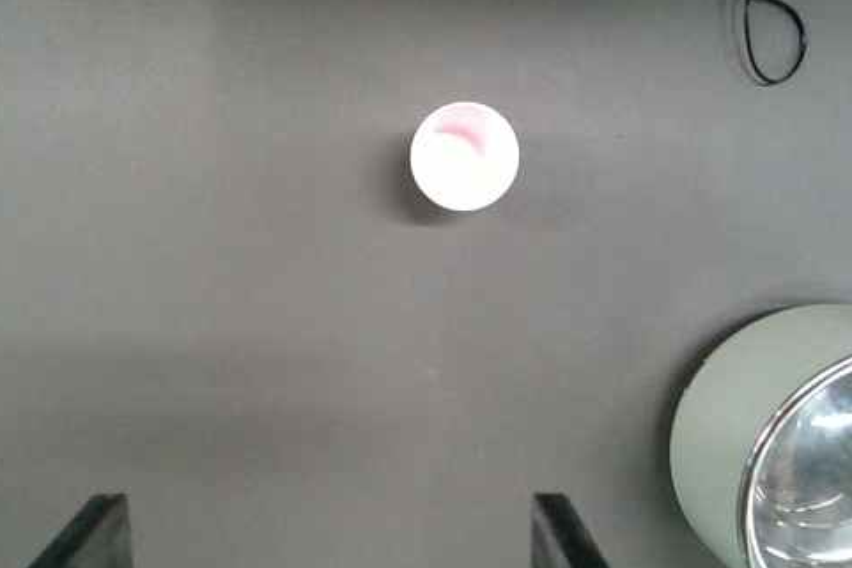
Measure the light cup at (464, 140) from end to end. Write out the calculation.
Actual span ≈ 8.2 cm
Opposite edges: (464, 101), (464, 211)
Apparent span = 211 - 101 = 110 px
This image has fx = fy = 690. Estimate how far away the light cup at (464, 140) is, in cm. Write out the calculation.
Depth = focal length × actual span / apparent span = 690 × 8.2 / 110 = 51.4 cm
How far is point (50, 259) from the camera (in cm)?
58.4
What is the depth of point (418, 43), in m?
0.555
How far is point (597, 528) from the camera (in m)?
0.618
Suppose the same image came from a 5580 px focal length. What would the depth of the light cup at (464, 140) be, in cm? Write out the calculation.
Depth = focal length × actual span / apparent span = 5580 × 8.2 / 110 = 416.0 cm
